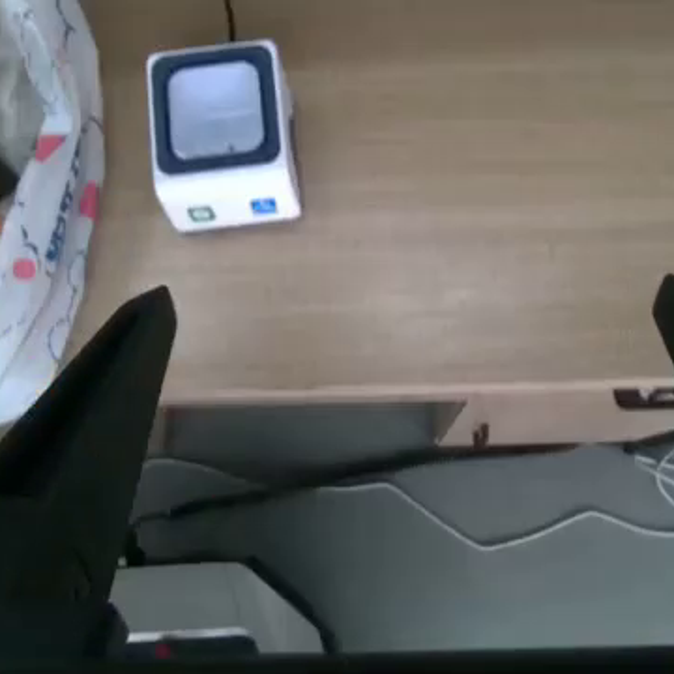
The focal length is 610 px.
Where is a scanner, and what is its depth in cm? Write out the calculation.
Position in the image: (221, 130)
Endpoints: (213, 45), (231, 228)
Size in the image = sqrt((231 - 213)**2 + (228 - 45)**2) = 184 px
Physical size ~ 12.4 cm
Depth = focal length * physical size / size in the image = 610 * 12.4 / 184 = 41.1 cm
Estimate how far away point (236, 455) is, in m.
1.110
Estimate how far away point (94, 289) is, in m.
0.444
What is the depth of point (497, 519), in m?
1.065
